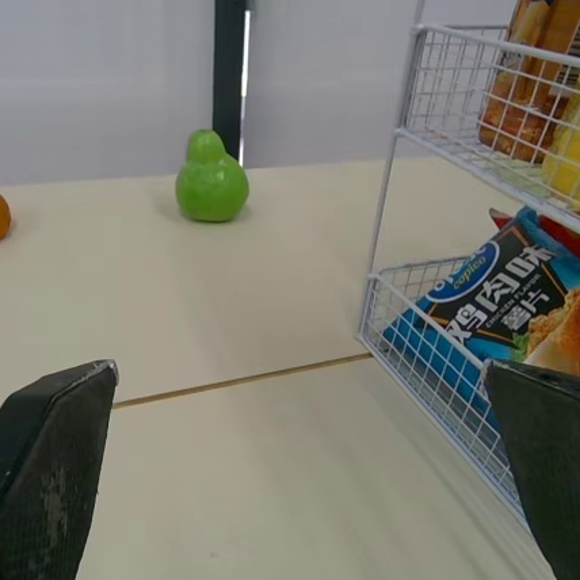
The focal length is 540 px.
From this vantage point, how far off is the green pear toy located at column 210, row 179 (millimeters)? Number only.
521
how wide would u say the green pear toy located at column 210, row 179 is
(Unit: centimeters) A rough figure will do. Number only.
7
